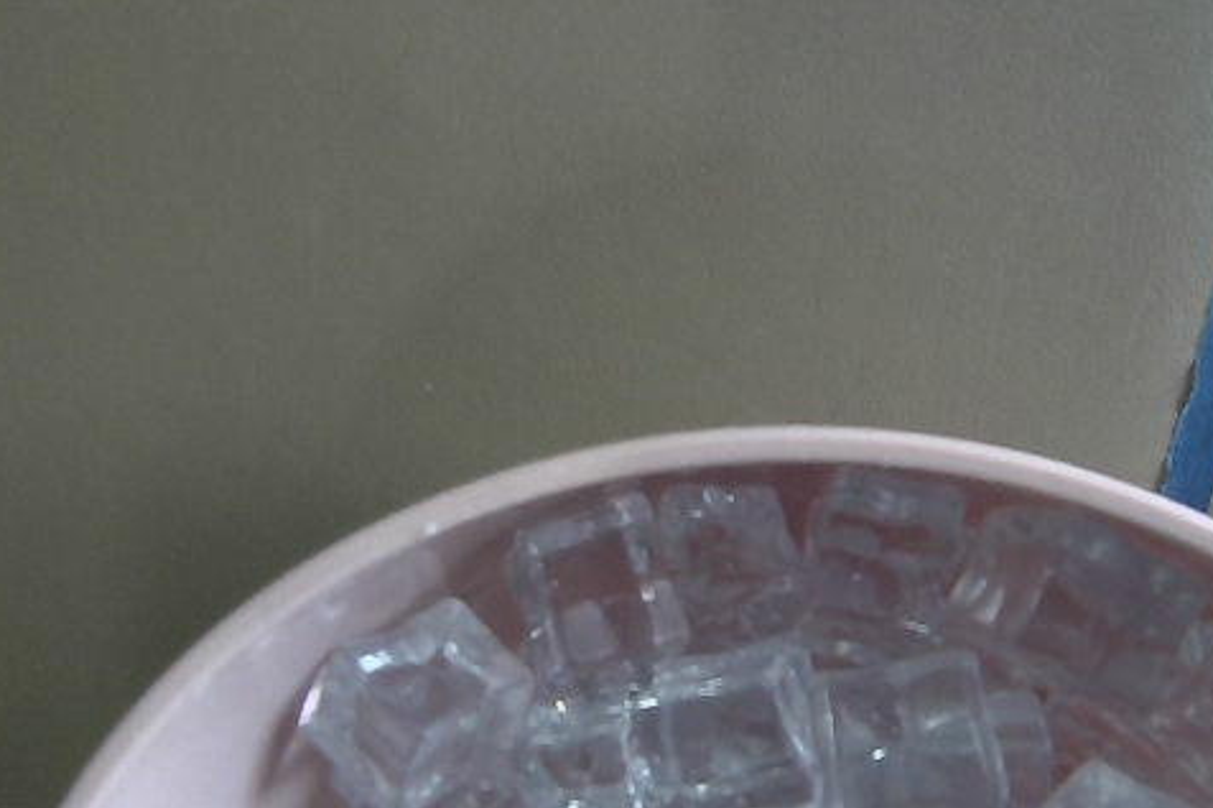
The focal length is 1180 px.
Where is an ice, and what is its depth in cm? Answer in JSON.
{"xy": [416, 707], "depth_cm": 17.3}
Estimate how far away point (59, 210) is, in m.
0.224
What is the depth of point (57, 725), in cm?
24.2
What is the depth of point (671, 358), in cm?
22.3
